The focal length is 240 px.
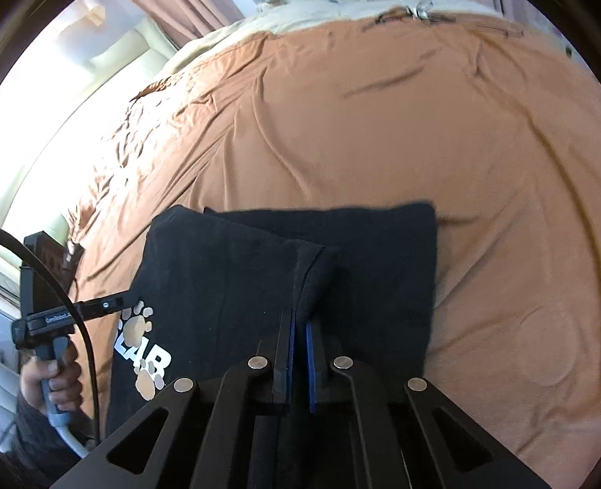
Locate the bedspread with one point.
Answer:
(381, 126)

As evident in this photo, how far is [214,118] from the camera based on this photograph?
47.9 centimetres

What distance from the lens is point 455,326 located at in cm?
14.7

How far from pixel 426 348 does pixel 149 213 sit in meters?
0.475

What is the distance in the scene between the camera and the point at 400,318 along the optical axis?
0.513 ft

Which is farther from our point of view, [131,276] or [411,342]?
[131,276]

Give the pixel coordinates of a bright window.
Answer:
(48, 99)

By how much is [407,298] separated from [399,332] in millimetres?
25

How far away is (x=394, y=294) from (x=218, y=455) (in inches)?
5.98

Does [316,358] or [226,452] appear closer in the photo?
[226,452]

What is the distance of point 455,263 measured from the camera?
0.168m

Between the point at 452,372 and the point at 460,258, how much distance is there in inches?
3.47

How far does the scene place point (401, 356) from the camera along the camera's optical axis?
0.470ft

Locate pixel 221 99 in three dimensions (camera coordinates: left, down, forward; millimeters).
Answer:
(194, -357, 513)

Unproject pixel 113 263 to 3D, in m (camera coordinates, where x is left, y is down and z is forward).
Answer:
(0.380, 0.034, 0.399)

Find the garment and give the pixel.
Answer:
(232, 271)

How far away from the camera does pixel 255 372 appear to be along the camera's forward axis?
76 mm

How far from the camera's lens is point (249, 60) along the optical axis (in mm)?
564

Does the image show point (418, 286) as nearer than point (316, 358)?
No

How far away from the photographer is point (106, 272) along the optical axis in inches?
15.69
